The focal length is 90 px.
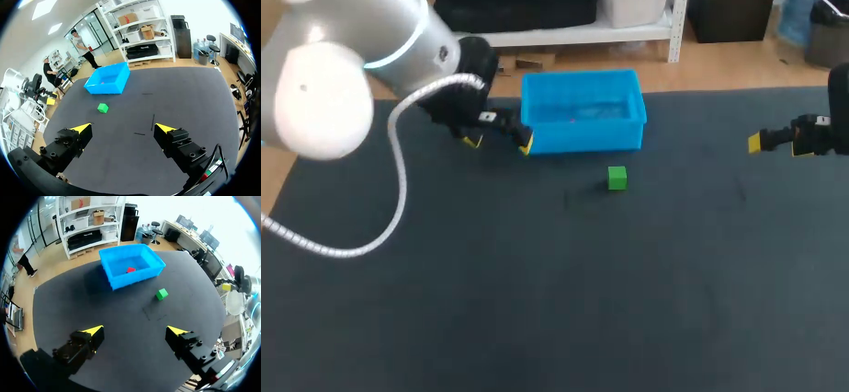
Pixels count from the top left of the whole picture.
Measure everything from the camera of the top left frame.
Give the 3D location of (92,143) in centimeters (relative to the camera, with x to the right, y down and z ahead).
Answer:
(-13.0, 18.8, 28.3)

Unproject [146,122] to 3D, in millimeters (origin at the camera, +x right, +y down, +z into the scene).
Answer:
(66, 91, 268)

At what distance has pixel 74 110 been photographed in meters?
0.461

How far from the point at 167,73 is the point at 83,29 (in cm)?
470.9

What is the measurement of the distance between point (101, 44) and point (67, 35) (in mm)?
2346

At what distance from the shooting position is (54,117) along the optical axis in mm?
522

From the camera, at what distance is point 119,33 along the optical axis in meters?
2.649

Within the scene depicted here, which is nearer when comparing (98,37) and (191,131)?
(191,131)

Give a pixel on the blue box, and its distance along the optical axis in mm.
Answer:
[103,88], 403 mm

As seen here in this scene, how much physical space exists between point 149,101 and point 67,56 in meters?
5.117

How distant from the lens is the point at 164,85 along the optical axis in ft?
1.108

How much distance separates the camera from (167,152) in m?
0.068

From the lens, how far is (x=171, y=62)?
5.051ft

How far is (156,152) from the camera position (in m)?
0.195

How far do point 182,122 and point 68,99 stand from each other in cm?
75.9

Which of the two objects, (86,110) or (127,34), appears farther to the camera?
(127,34)

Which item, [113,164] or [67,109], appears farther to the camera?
[67,109]

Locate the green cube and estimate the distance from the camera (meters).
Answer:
[103,108], 0.346 meters

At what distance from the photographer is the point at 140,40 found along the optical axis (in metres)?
1.409
